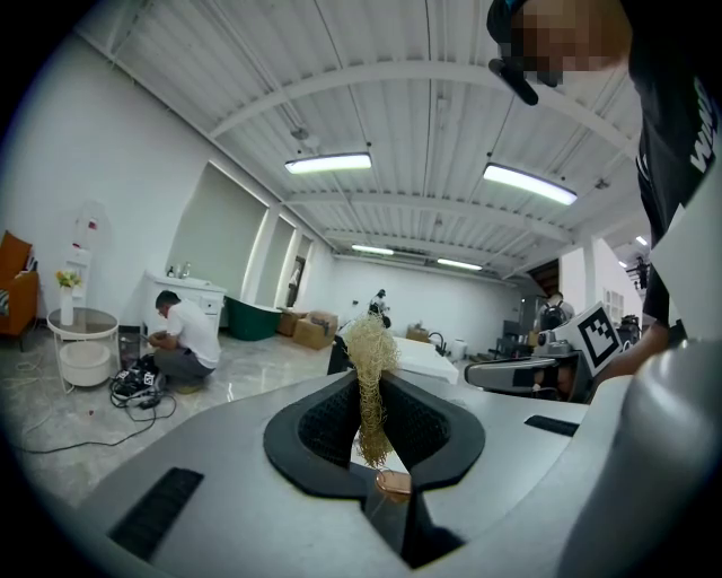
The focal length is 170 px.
Query: Need the closer of the spot at pixel (309, 227) and the spot at pixel (262, 204) to the camera.
Result: The spot at pixel (262, 204).
Query: Depth check: which is nearer the camera, the spot at pixel (323, 338) or the spot at pixel (345, 218)?
Result: The spot at pixel (323, 338).
Query: Less than 3 feet from the camera: is that where the spot at pixel (432, 355) is?
Result: No.
Query: How much distance lies between the spot at pixel (225, 377) and the spot at pixel (432, 355), point to point?
Result: Around 7.8 feet.
Query: The spot at pixel (225, 377) closer than the spot at pixel (457, 361)?
Result: Yes.
Query: Distance, the spot at pixel (262, 204) to the spot at pixel (323, 338)?
Result: Around 9.4 feet.
Query: Based on this photo, what's the distance between the spot at pixel (457, 361) and the spot at pixel (309, 227)?
Result: Around 17.7 feet.
